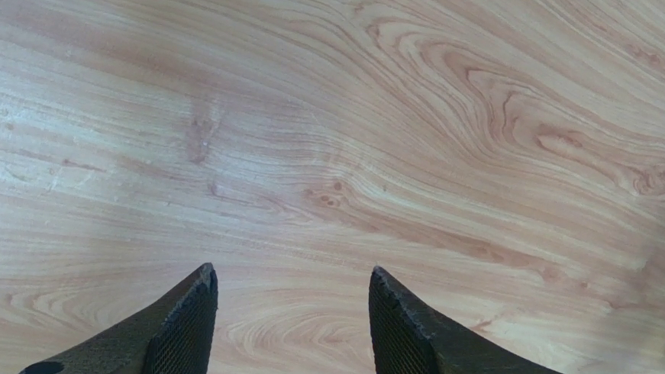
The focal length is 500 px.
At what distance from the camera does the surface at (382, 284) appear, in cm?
The camera is 13.4 centimeters from the surface at (382, 284).
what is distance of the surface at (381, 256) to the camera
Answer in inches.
Roughly 13.6 inches from the viewpoint.
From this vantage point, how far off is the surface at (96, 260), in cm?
It's about 26.2 centimeters away.
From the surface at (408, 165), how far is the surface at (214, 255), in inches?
It's about 5.4 inches.
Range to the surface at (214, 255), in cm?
It's 29.0 centimeters away.
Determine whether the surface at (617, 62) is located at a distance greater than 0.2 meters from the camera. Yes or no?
Yes
